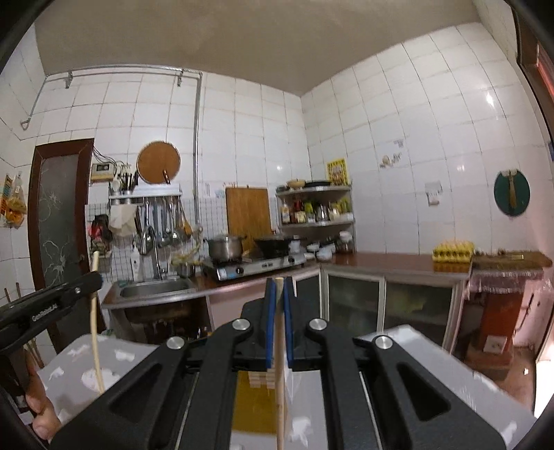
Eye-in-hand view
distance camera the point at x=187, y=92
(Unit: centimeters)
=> ~158.0 cm
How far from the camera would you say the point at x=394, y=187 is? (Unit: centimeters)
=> ~162.6 cm
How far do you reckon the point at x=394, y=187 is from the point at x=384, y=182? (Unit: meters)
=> ~0.107 m
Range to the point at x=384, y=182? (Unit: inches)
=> ~66.9 in
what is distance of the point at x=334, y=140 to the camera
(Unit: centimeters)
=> ~209.7 cm
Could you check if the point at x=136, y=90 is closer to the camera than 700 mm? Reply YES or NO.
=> NO
